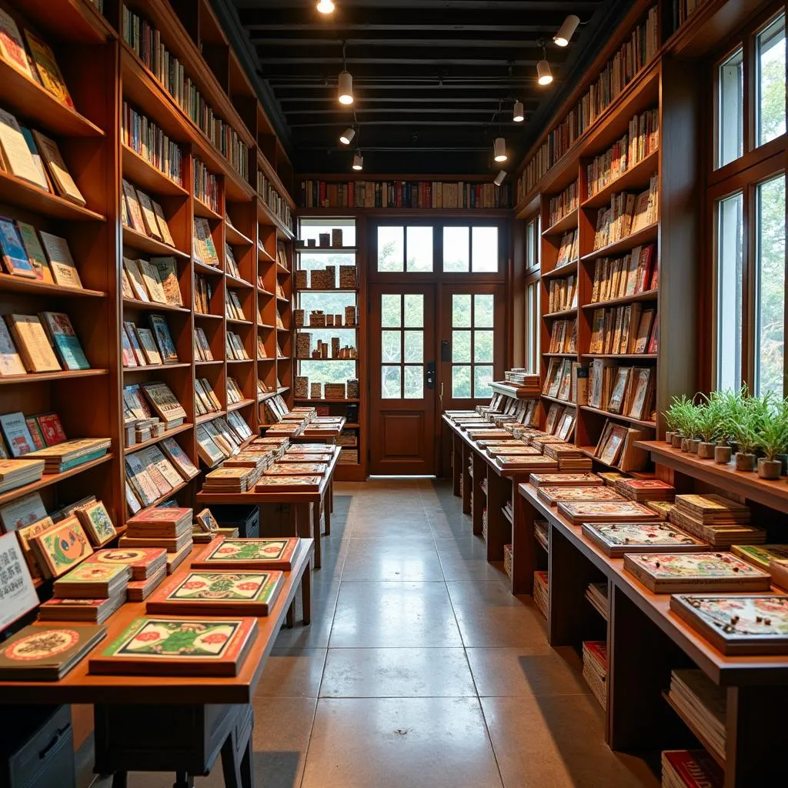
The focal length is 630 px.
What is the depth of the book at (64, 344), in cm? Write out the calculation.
Endpoints: (52, 312), (78, 370)
Real span ≈ 25.4 cm
Span in the image = √((78 - 52)² + (370 - 312)²) = 64 px
Distance = focal length · real span / span in the image = 630 · 25.4 / 64 = 250.0 cm
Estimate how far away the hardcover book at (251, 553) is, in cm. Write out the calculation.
Endpoints: (198, 554), (294, 556)
Real span ≈ 35.2 cm
Span in the image = √((294 - 198)² + (556 - 554)²) = 96 px
Distance = focal length · real span / span in the image = 630 · 35.2 / 96 = 231.0 cm
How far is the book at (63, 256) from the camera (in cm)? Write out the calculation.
Endpoints: (39, 232), (81, 288)
Real span ≈ 28.1 cm
Span in the image = √((81 - 39)² + (288 - 232)²) = 70 px
Distance = focal length · real span / span in the image = 630 · 28.1 / 70 = 252.9 cm
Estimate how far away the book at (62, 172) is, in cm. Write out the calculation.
Endpoints: (38, 131), (76, 203)
Real span ≈ 31.9 cm
Span in the image = √((76 - 38)² + (203 - 131)²) = 81 px
Distance = focal length · real span / span in the image = 630 · 31.9 / 81 = 248.1 cm
